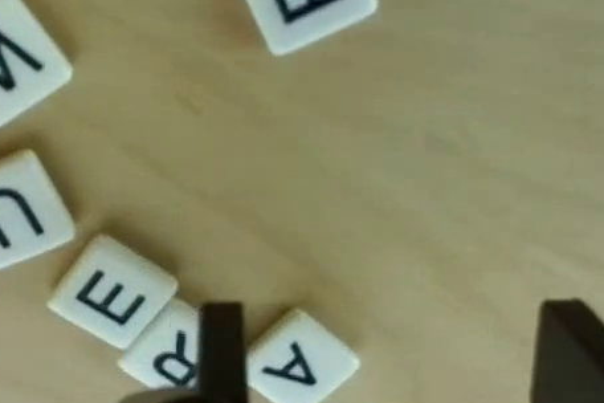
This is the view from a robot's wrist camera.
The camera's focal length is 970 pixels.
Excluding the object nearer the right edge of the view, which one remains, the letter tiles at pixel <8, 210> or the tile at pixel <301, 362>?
The letter tiles.
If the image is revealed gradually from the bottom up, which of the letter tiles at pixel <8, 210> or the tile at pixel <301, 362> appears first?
The tile.
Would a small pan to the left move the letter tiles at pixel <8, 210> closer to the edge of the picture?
No.
